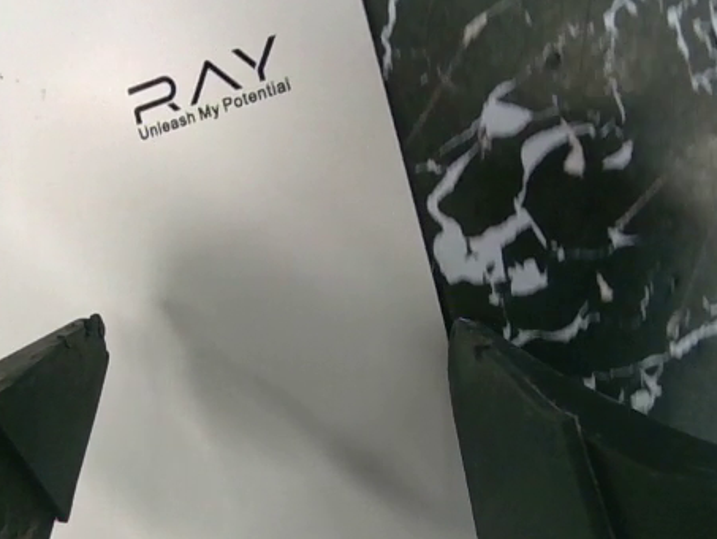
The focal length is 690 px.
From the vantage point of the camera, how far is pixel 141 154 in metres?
0.170

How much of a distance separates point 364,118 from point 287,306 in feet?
0.159

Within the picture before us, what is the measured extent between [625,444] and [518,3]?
0.094 meters

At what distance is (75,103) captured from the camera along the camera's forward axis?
0.173m

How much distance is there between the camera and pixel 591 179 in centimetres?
14.0

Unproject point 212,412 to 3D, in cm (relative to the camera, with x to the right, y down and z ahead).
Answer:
(-3.8, 3.7, 17.7)

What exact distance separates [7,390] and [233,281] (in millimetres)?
77

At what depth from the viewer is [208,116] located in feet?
0.534

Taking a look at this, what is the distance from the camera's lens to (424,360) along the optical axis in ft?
0.517

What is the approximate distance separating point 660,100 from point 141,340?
0.438 feet

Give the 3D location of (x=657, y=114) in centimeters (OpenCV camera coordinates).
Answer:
(5.7, -3.0, 13.5)

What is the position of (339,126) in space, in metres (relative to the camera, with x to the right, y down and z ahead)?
(-0.005, -0.032, 0.154)

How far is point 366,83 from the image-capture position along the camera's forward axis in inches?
5.90

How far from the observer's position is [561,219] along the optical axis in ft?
0.470

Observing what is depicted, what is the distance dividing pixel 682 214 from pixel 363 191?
64 mm

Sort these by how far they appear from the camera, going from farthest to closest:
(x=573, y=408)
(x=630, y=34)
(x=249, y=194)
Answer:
1. (x=249, y=194)
2. (x=630, y=34)
3. (x=573, y=408)

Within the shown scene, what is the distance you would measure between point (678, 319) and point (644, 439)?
65 millimetres

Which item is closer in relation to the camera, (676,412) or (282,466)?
(676,412)

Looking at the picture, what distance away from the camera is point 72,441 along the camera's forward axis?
125 millimetres

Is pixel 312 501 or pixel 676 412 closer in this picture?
pixel 676 412

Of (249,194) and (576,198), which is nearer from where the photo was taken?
(576,198)

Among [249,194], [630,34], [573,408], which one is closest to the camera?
[573,408]

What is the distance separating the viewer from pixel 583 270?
14.4 centimetres
